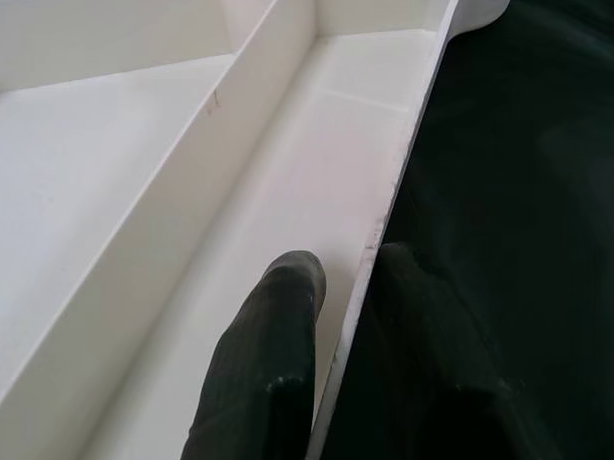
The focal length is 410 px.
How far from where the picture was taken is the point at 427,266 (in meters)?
0.078

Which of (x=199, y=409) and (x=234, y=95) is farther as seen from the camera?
(x=234, y=95)

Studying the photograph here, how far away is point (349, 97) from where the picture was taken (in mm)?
181

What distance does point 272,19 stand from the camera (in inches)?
6.55

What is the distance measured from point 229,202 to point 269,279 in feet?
0.274

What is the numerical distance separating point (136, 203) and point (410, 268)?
80 millimetres

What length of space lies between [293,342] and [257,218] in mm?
91

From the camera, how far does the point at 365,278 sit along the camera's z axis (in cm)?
8.2

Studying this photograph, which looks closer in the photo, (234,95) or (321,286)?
(321,286)

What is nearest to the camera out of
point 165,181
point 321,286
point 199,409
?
point 199,409

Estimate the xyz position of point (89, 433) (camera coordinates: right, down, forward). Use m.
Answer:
(-0.061, 0.057, 0.114)

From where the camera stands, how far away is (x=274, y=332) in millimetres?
63

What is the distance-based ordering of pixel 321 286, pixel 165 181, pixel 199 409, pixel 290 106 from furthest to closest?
1. pixel 290 106
2. pixel 165 181
3. pixel 321 286
4. pixel 199 409

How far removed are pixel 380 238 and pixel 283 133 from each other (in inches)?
3.85

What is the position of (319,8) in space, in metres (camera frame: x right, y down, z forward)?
(0.006, -0.108, 0.196)

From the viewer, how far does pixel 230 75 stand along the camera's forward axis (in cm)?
14.6

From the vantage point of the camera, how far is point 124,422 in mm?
114

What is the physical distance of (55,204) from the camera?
182mm

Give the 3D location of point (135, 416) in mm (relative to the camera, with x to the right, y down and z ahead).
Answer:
(-49, 53, 115)

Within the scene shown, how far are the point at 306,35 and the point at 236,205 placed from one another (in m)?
0.100

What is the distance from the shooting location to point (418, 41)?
7.58 inches

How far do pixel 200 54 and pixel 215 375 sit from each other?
203 mm

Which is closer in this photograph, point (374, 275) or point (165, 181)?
point (374, 275)
